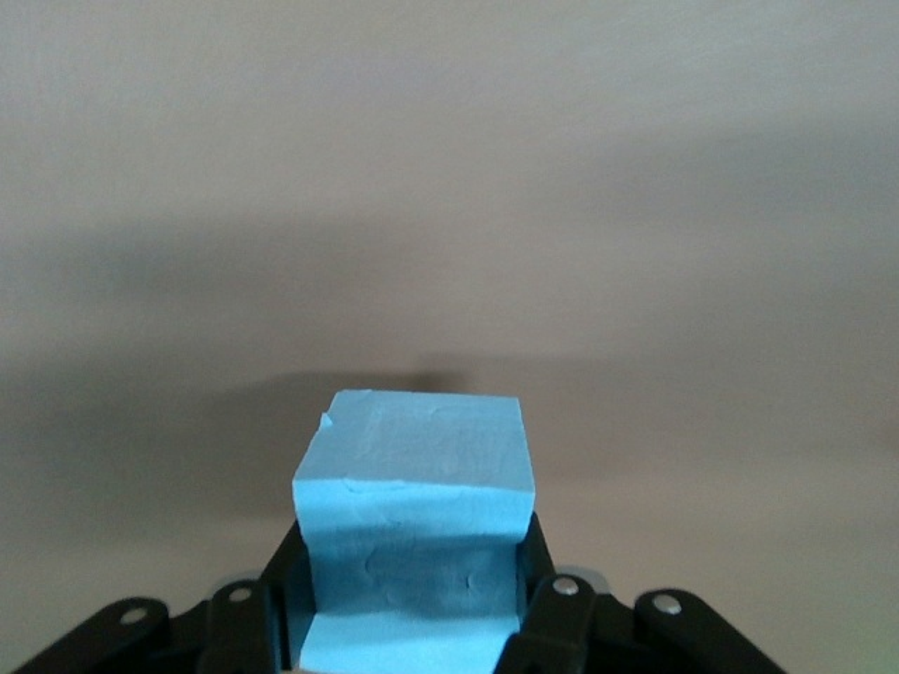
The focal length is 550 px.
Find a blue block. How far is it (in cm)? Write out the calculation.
Location: (413, 483)
Opposite edges: (302, 532), (526, 532)
Span in pixels = 526 - 302 = 224 px
Real span ≈ 5.6 cm
Depth = focal length · real span / span in pixels = 550 · 5.6 / 224 = 13.8 cm
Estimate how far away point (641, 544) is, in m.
0.27
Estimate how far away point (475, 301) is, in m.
0.22
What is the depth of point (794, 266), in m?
0.22
